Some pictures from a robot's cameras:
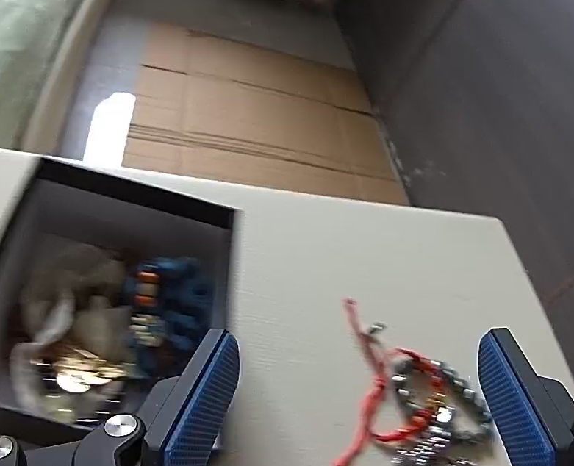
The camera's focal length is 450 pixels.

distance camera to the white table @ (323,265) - 11.3 inches.
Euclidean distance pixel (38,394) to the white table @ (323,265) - 7.4 inches.
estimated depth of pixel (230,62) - 46.8 inches.
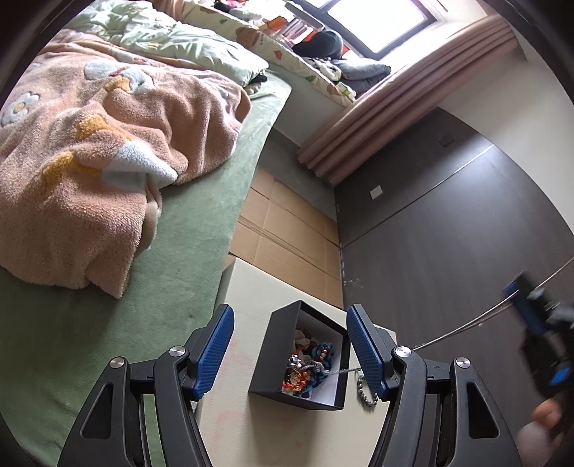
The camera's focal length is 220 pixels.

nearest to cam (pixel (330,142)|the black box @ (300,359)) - The black box @ (300,359).
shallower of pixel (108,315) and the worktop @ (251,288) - Pixel (108,315).
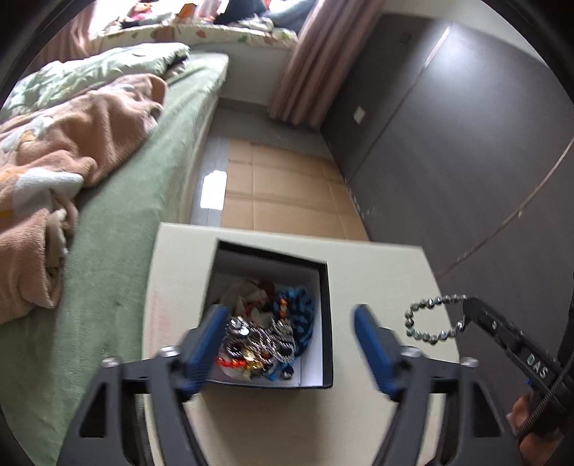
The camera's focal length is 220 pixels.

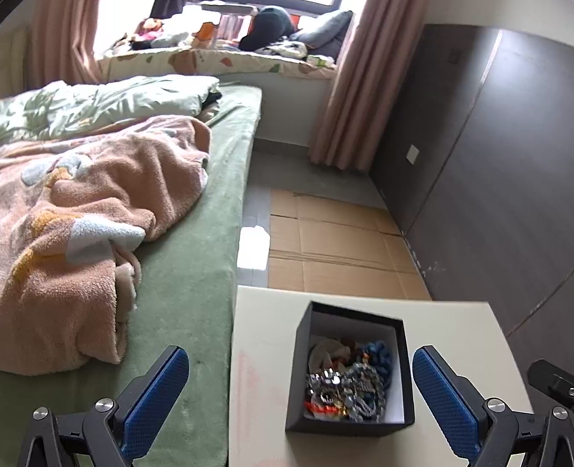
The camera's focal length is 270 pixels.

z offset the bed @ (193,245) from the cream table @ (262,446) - 6.9 inches.
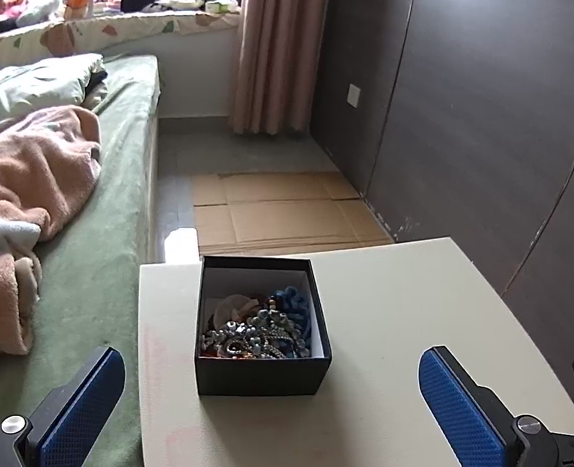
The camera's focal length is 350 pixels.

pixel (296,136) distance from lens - 73.6 inches.
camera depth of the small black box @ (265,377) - 10.1 inches.
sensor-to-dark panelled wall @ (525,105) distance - 25.3 inches.
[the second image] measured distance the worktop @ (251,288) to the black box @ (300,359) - 4.5 inches.
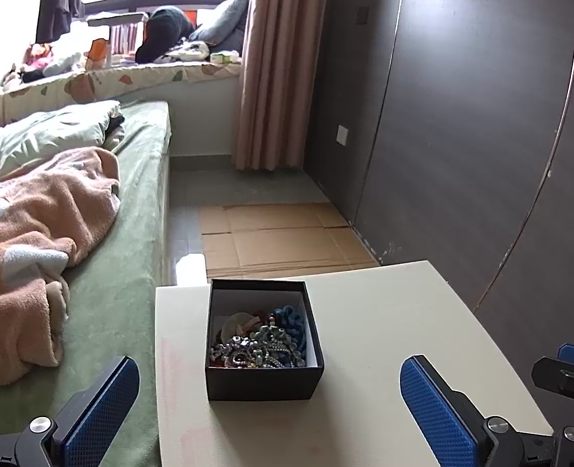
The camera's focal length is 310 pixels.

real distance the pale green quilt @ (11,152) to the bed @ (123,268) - 23.8 inches.
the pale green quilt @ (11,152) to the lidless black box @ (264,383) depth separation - 12.9 inches.
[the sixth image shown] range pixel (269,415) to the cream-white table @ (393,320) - 8.2 inches.
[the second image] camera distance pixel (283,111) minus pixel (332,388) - 44.4 inches.
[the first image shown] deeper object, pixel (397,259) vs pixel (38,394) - Pixel (397,259).
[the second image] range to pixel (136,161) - 6.4 inches.
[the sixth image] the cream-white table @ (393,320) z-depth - 15.2 inches.
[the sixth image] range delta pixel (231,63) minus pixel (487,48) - 35.1 inches.
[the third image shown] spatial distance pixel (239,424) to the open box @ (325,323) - 4.8 inches.
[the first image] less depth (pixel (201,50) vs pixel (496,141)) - Pixel (496,141).
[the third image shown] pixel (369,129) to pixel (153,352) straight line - 50.0 inches.
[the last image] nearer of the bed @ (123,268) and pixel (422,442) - Pixel (422,442).
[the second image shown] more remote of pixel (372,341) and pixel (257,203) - Pixel (257,203).
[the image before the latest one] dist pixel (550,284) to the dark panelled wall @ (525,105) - 16.0 inches.
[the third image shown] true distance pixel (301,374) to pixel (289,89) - 59.2 inches.
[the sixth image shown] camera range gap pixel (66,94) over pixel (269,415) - 39.5 inches.
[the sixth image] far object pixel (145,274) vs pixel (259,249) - Pixel (259,249).
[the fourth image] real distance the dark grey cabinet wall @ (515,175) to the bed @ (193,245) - 36.9 inches.
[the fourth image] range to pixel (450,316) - 13.4 inches.
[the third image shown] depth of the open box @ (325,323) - 7.0 inches.
